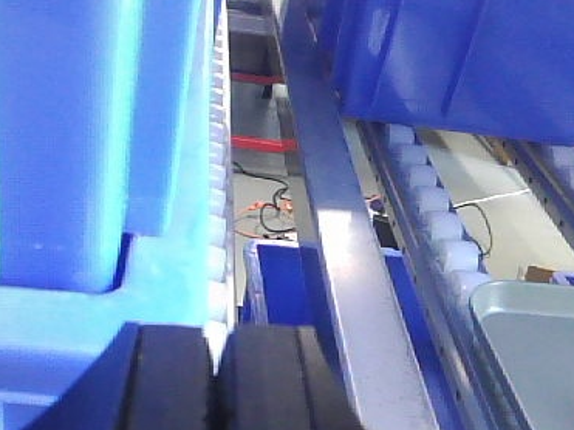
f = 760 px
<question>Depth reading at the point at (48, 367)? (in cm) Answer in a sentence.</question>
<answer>Along the camera's viewing axis, the point at (48, 367) is 17.4 centimeters out.</answer>
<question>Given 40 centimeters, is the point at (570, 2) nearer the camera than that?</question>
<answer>nope</answer>
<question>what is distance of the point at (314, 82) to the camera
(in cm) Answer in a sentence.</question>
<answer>Seen from the camera, the point at (314, 82) lies at a depth of 77.6 centimeters.</answer>
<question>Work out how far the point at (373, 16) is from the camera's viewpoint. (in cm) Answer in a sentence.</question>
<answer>Looking through the camera, the point at (373, 16) is about 63.9 centimeters away.</answer>
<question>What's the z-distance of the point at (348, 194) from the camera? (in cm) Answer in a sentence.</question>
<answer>Along the camera's viewing axis, the point at (348, 194) is 59.7 centimeters out.</answer>
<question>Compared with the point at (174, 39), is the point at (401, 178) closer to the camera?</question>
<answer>nope</answer>
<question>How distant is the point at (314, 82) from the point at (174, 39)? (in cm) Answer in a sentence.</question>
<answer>In the real scene, the point at (174, 39) and the point at (314, 82) are separated by 58.8 centimeters, point to point.</answer>
